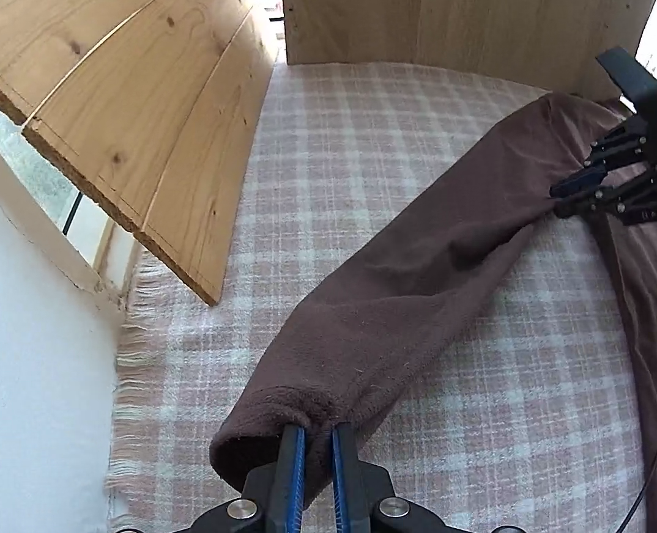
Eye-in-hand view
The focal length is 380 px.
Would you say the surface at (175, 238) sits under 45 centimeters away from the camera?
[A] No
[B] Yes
[B] Yes

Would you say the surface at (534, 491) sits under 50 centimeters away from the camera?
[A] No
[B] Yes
[B] Yes

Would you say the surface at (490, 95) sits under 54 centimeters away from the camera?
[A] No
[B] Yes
[B] Yes

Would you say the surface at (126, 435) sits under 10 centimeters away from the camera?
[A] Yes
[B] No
[B] No

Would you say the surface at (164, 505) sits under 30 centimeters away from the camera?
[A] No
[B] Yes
[B] Yes

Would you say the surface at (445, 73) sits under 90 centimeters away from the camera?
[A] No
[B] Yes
[B] Yes

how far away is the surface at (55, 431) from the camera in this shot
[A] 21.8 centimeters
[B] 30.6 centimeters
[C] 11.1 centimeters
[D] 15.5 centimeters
[D] 15.5 centimeters

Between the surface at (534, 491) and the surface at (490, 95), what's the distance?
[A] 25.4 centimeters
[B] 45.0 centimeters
[B] 45.0 centimeters

